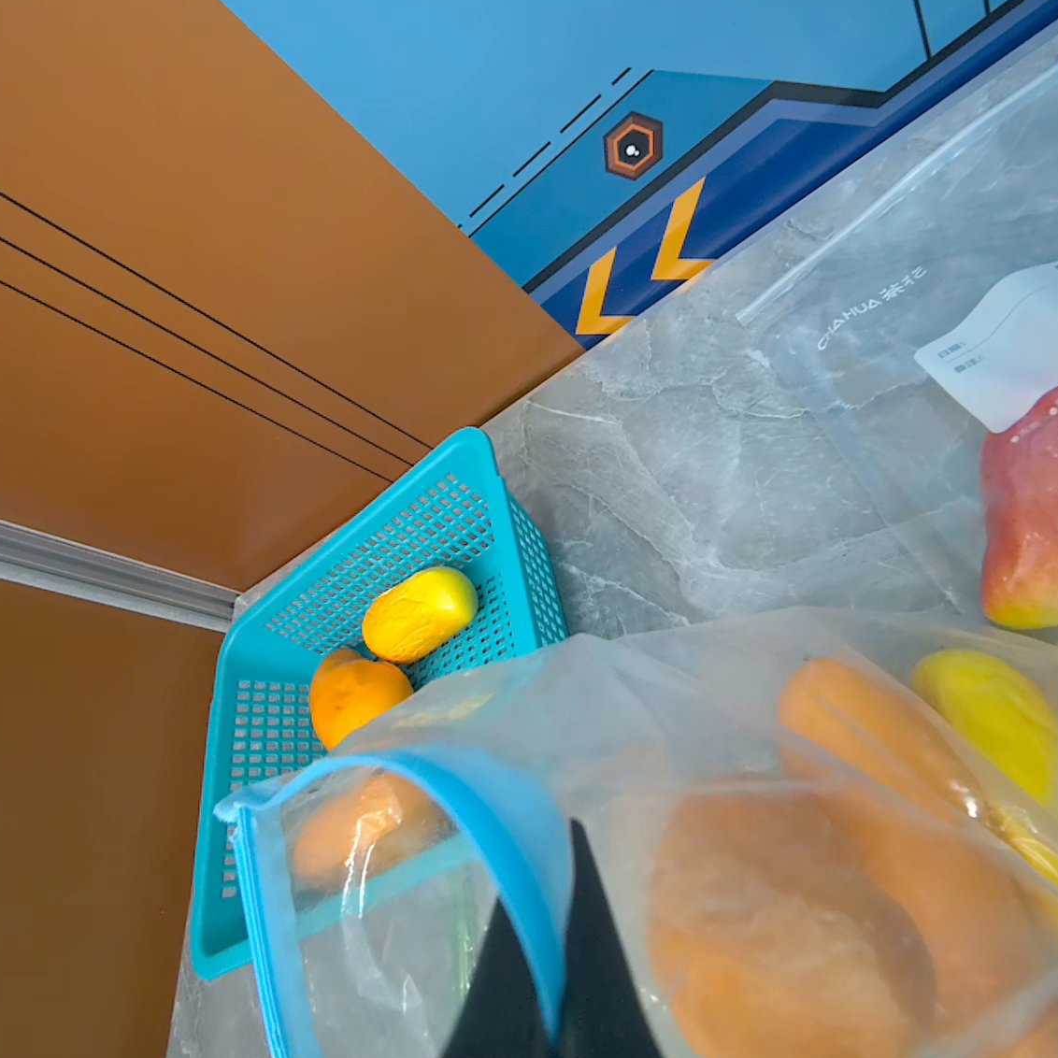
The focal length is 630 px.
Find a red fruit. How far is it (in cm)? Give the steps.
Pixel: (1053, 464)
Opposite edges: (1046, 627), (1055, 389)
Size in the image = √((1055 - 1046)² + (627 - 389)²) = 238 px
True size ≈ 10.2 cm
Depth = focal length × true size / size in the image = 630 × 10.2 / 238 = 27.0 cm
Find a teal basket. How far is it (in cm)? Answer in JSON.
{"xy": [450, 518], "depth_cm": 51.8}
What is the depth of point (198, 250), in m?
0.47
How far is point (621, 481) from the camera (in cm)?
49.7
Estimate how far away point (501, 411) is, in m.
0.66
